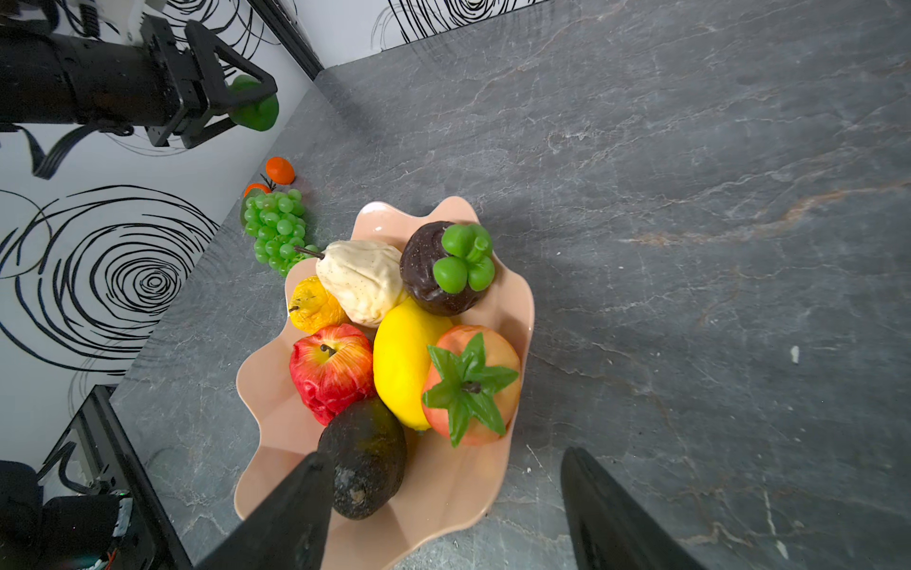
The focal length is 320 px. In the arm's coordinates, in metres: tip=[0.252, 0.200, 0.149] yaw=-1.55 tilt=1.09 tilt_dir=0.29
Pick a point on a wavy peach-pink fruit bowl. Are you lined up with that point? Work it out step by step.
Wavy peach-pink fruit bowl: pixel (444, 497)
Where the gripper would land, going straight down: (543, 478)
Error right in the image ~ -0.049 m
Error up in the image ~ -0.008 m
Image right, in the arm's axes = (cos(yaw), sin(yaw)) = (cos(-1.55), sin(-1.55)) = (0.021, -1.000)
Image up, in the arm's axes = (-sin(yaw), cos(yaw)) = (1.000, 0.021)
Move = error right * image right + error up * image up = -0.049 * (0.021, -1.000) + (-0.008) * (1.000, 0.021) = (-0.009, 0.049) m
Target = tip + move = (0.252, 0.200) + (-0.009, 0.049) = (0.243, 0.249) m
Distance to move = sqrt((-0.009)**2 + 0.049**2) = 0.050 m
Lined up (within 0.02 m)? 0.050 >= 0.02, so no
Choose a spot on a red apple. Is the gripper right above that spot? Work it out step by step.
Red apple: pixel (330, 365)
Where the gripper would land, going straight down: (543, 478)
Error right in the image ~ -0.124 m
Error up in the image ~ 0.068 m
Image right, in the arm's axes = (cos(yaw), sin(yaw)) = (cos(-1.55), sin(-1.55)) = (0.021, -1.000)
Image up, in the arm's axes = (-sin(yaw), cos(yaw)) = (1.000, 0.021)
Move = error right * image right + error up * image up = -0.124 * (0.021, -1.000) + 0.068 * (1.000, 0.021) = (0.065, 0.125) m
Target = tip + move = (0.252, 0.200) + (0.065, 0.125) = (0.317, 0.325) m
Distance to move = sqrt(0.065**2 + 0.125**2) = 0.141 m
Lined up (within 0.02 m)? 0.141 >= 0.02, so no
